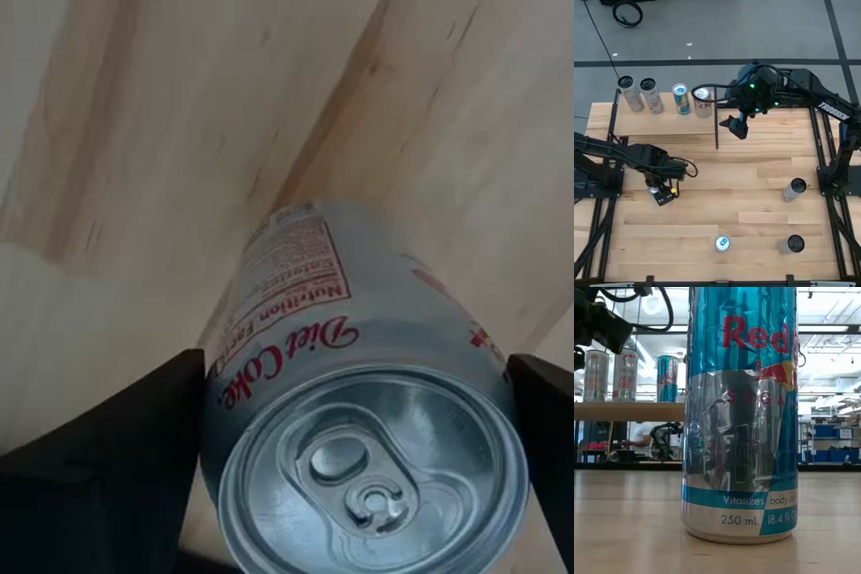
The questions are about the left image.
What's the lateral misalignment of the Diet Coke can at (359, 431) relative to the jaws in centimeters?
0.4 cm to the left
